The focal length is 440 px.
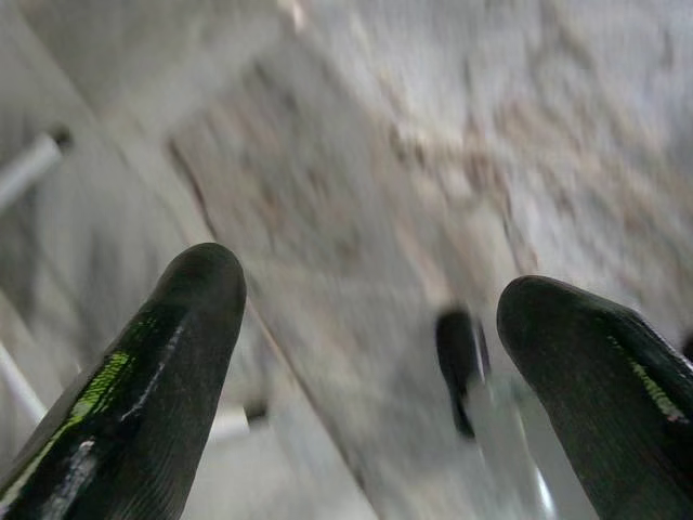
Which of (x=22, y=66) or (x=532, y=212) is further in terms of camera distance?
(x=22, y=66)

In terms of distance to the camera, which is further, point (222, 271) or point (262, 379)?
point (262, 379)

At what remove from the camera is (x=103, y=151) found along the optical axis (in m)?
0.748

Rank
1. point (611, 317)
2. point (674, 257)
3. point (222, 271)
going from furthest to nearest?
point (674, 257)
point (222, 271)
point (611, 317)

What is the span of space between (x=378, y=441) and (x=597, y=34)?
666 mm

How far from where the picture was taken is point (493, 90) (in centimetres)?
64.4

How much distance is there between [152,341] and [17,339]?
2.887 feet

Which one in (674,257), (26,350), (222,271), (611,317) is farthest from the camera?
(26,350)

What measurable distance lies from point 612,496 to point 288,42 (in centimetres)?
73.0

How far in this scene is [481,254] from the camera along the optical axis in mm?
635

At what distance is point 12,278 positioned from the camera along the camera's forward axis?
767 mm

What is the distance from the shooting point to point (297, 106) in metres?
0.672

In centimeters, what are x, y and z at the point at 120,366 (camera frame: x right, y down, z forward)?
(-3.1, 1.5, 6.0)

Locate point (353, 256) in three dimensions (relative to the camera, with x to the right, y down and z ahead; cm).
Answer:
(0.4, -0.5, 65.3)

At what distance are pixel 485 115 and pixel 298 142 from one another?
279mm

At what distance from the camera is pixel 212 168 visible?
2.251ft

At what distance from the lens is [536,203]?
2.072 ft

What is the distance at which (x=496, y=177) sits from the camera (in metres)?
0.638

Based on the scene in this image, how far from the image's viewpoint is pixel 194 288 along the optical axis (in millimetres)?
80

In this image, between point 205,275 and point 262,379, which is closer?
point 205,275

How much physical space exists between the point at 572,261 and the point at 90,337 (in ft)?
2.479

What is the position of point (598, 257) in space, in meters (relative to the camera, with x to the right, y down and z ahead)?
(0.349, -0.004, 0.621)

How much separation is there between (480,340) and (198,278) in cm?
59.1
